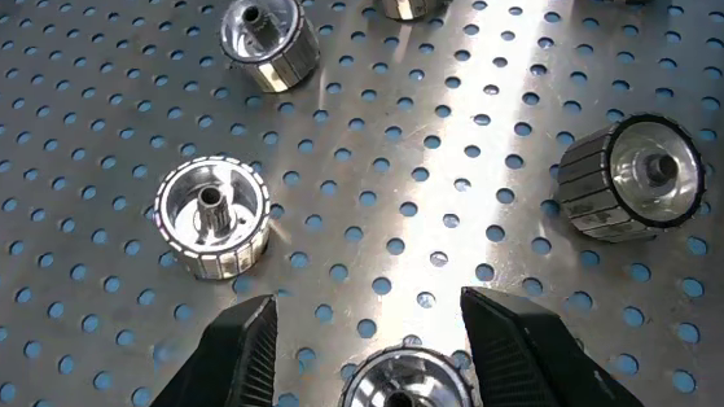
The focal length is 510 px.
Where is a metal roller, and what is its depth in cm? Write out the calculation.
Location: (632, 179)
Edges: (606, 129), (655, 233)
Size in the image = sqrt((655 - 606)**2 + (233 - 129)**2) = 115 px
Actual size ~ 3.4 cm
Depth = focal length * actual size / size in the image = 510 * 3.4 / 115 = 15.1 cm
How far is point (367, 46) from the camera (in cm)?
22.3
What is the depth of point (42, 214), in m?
0.215
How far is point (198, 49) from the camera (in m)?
0.238
